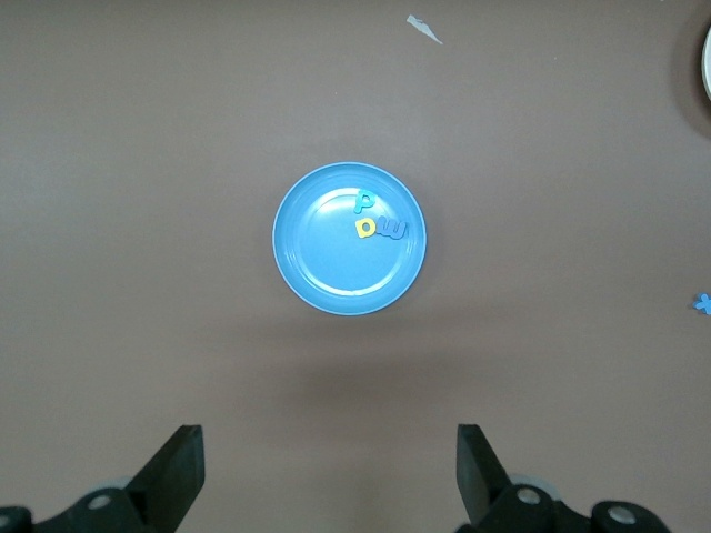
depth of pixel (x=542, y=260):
57.3 cm
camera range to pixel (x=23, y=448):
62.5 cm
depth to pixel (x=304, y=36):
54.7 cm
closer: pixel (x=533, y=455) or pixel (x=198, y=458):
pixel (x=198, y=458)
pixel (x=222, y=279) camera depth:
58.8 cm
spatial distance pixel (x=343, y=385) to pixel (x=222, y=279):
22.3 cm
